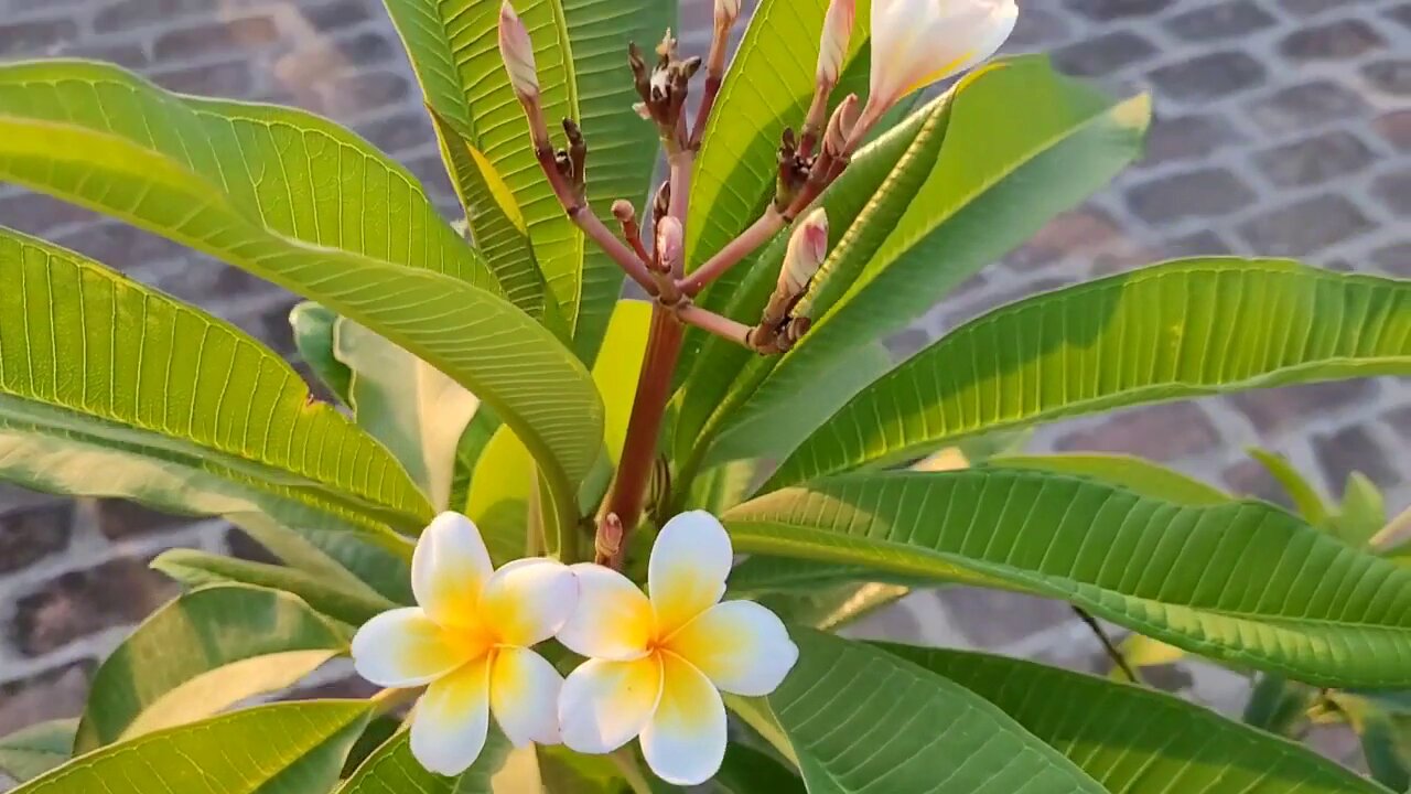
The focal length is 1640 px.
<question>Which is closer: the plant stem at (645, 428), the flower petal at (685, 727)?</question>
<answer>The flower petal</answer>
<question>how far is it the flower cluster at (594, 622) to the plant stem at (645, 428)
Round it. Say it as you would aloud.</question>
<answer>Ten centimetres</answer>
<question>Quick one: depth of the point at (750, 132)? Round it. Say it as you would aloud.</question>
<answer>Fifty-seven centimetres</answer>
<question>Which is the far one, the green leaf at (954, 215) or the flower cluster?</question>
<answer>The green leaf</answer>
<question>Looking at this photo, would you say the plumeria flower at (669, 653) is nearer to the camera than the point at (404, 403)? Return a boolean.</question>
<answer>True</answer>
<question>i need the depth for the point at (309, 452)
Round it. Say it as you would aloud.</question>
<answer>Fifty-two centimetres</answer>
